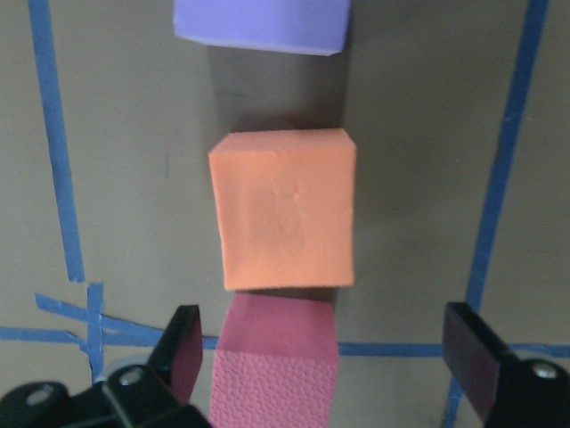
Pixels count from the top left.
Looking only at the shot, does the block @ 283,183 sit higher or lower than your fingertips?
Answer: higher
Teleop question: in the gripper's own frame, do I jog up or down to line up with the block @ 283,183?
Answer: up
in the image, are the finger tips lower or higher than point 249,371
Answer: higher
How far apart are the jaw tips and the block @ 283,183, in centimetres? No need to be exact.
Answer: approx. 6 cm
